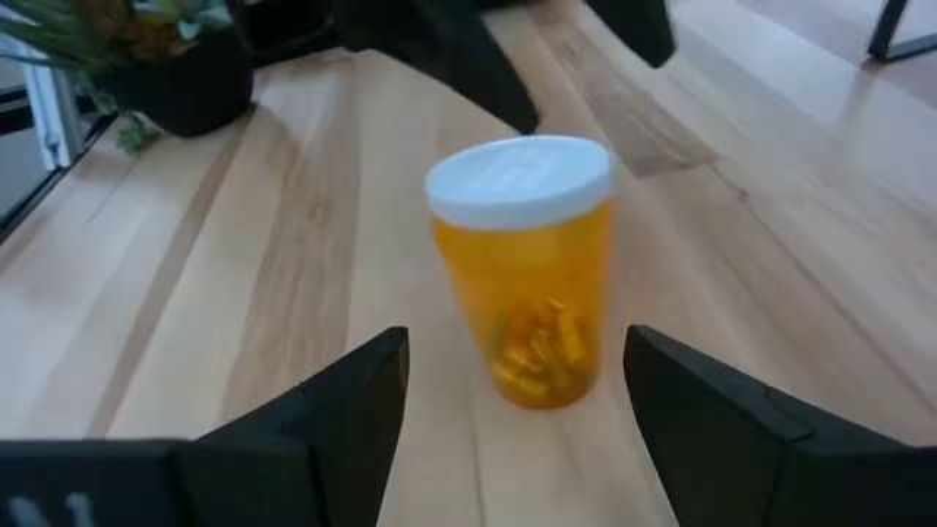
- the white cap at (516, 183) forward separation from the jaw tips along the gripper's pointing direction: 1.2 cm
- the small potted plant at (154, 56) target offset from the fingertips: 21.2 cm left / 7.6 cm up / 22.6 cm forward
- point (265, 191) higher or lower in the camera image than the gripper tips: higher
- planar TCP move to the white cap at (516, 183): 0.1 cm left / 3.5 cm up
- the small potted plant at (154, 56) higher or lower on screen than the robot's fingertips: higher
